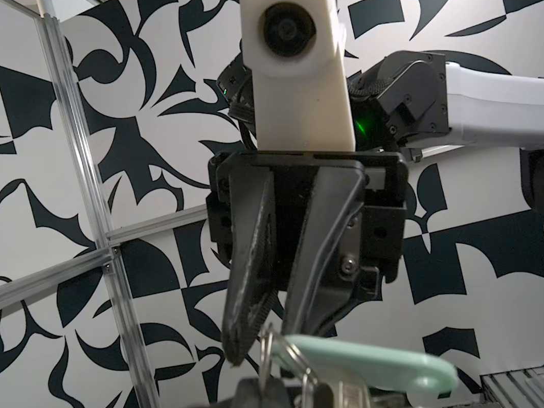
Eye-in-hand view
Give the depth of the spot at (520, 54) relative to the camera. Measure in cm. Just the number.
64.2

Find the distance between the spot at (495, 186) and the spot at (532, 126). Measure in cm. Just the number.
40.2

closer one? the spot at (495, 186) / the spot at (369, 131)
spot at (369, 131)

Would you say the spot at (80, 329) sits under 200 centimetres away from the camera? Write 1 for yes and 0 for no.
1

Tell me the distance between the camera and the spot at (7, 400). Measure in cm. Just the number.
52.2

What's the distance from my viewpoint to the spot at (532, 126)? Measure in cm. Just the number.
31.4

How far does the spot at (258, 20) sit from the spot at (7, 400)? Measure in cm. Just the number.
67.0

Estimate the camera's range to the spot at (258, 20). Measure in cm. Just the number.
13.4

